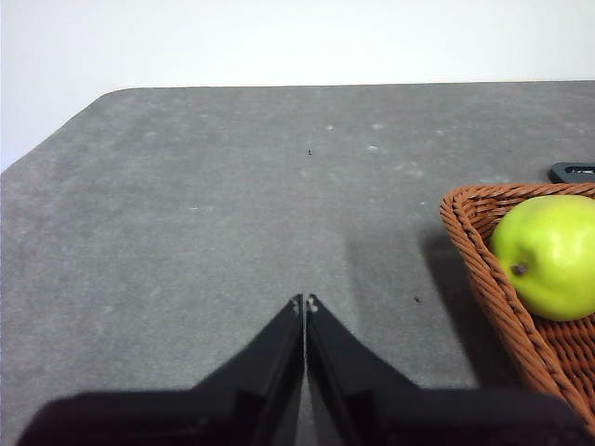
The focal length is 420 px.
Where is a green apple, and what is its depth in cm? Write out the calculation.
Position in the image: (542, 242)
Edge pixels: (542, 196), (542, 316)
Apparent size = 316 - 196 = 120 px
Physical size: about 7.2 cm
Depth = focal length * physical size / apparent size = 420 * 7.2 / 120 = 25.2 cm
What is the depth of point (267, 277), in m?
0.323
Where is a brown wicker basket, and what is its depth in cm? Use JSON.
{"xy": [562, 375], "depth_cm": 17.9}
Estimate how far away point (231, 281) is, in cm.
32.0
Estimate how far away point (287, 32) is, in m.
0.698
